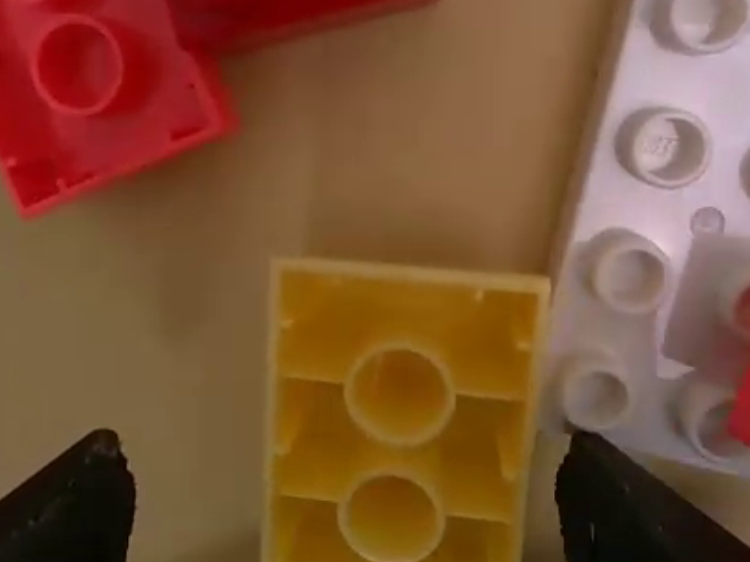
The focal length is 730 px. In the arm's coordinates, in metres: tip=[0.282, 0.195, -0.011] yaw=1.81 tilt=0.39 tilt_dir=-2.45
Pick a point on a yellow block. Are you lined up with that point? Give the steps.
Yellow block: pixel (348, 443)
Going straight down, the gripper lands at: (341, 473)
Error right in the image ~ 0.003 m
Error up in the image ~ 0.007 m
Image right, in the arm's axes = (cos(yaw), sin(yaw)) = (cos(1.81), sin(1.81)) = (-0.237, 0.972)
Image up, in the arm's axes = (-sin(yaw), cos(yaw)) = (-0.972, -0.237)
Move = error right * image right + error up * image up = 0.003 * (-0.237, 0.972) + 0.007 * (-0.972, -0.237) = (-0.008, 0.001) m
Target = tip + move = (0.282, 0.195) + (-0.008, 0.001) = (0.274, 0.196) m
Length of the move = sqrt((-0.008)**2 + 0.001**2) = 0.008 m
Lined up (within 0.02 m)? 0.008 < 0.02, so yes
